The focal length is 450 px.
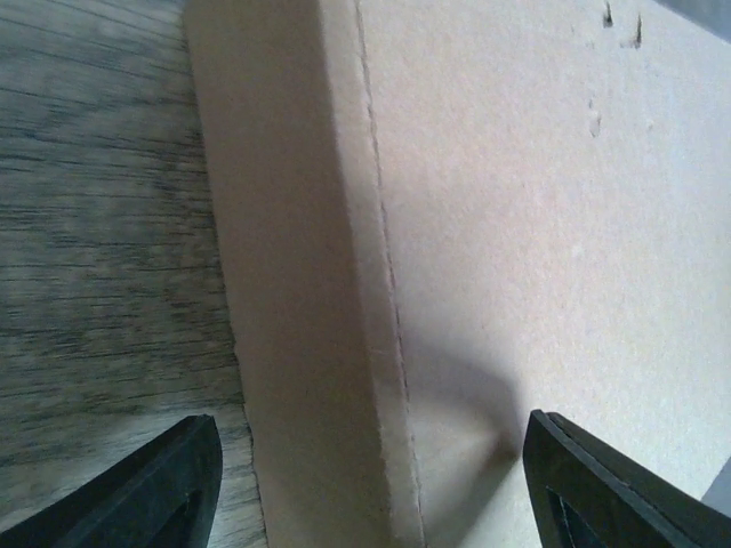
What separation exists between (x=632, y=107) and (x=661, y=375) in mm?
85

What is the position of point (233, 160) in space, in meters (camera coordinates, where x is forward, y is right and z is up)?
(0.100, -0.031, 0.026)

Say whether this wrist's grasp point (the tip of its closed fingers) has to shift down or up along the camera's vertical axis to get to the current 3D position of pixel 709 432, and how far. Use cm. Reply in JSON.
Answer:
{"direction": "down", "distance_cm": 2.5}

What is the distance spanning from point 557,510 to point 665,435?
0.300 feet

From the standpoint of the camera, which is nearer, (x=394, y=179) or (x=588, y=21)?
(x=394, y=179)

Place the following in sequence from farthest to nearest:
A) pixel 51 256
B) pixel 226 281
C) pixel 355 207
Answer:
pixel 226 281 → pixel 51 256 → pixel 355 207

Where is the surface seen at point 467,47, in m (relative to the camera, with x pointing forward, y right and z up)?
(0.087, 0.019, 0.045)

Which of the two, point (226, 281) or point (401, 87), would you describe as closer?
point (401, 87)

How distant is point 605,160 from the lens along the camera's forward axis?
122 mm

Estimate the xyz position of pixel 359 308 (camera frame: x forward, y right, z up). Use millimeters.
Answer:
(73, -2, -5)

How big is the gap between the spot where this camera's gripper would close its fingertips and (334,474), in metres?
0.012

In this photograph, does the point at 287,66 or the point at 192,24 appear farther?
the point at 192,24

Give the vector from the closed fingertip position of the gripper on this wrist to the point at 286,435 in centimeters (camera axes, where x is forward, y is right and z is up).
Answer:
(0.6, -2.0, -0.1)

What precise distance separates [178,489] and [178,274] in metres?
0.054

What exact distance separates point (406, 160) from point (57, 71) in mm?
81

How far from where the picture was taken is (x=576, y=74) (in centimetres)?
11.3

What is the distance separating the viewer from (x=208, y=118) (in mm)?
108

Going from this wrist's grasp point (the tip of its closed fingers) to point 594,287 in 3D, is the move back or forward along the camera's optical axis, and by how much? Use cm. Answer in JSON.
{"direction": "forward", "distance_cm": 2.3}

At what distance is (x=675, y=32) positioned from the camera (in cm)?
15.3

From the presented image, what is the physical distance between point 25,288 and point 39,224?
0.045 ft

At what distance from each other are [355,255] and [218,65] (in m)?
0.060

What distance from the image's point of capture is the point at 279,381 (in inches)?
3.92

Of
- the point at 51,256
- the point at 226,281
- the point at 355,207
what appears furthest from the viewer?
the point at 226,281

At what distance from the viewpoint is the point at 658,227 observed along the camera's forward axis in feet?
0.469

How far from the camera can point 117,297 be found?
0.339ft

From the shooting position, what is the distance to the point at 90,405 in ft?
0.328

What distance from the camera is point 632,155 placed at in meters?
0.132
